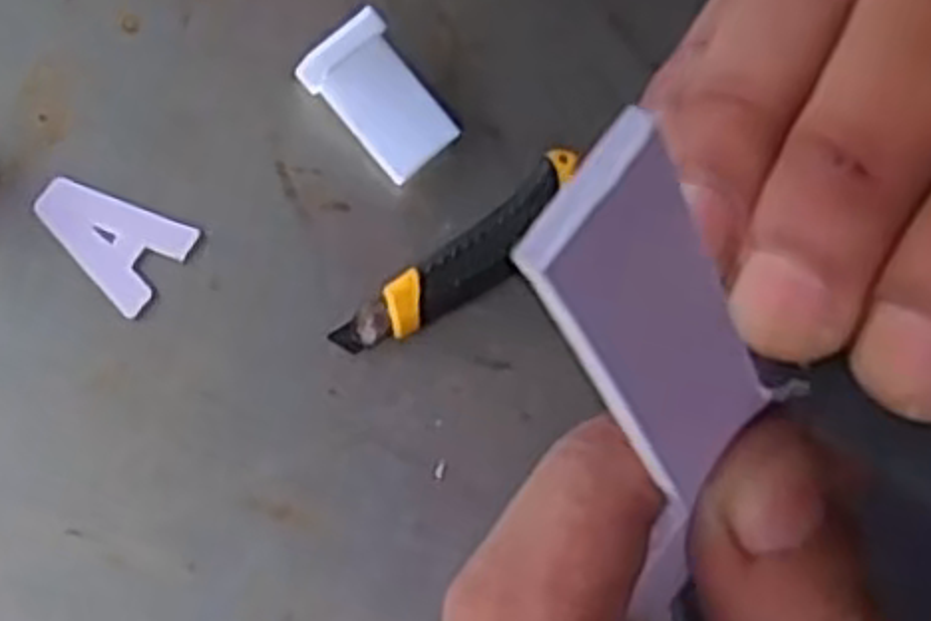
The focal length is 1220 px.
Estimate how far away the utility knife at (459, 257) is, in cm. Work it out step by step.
Opposite edges: (337, 347), (579, 156)
True size across the view ~ 16.0 cm
Size in pixels = sqrt((579 - 337)**2 + (347 - 156)**2) = 308 px
Depth = focal length * true size / size in pixels = 1220 * 16.0 / 308 = 63.4 cm
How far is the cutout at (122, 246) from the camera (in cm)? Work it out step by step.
Opposite edges: (36, 199), (154, 296)
True size across the view ~ 8.1 cm
Size in pixels = sqrt((154 - 36)**2 + (296 - 199)**2) = 153 px
Depth = focal length * true size / size in pixels = 1220 * 8.1 / 153 = 64.6 cm
